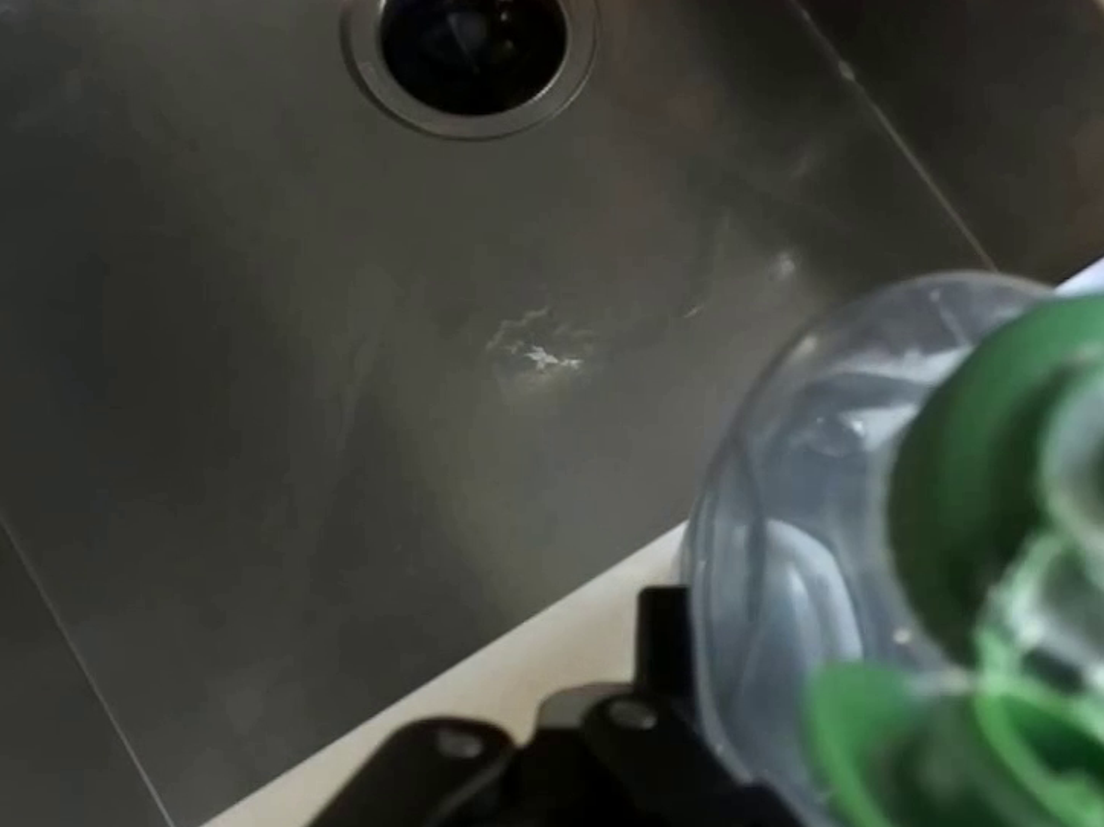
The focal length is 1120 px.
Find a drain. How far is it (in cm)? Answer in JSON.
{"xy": [472, 54], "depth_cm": 53.2}
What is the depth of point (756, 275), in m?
0.509
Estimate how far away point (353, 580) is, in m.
0.465
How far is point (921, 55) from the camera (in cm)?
49.0
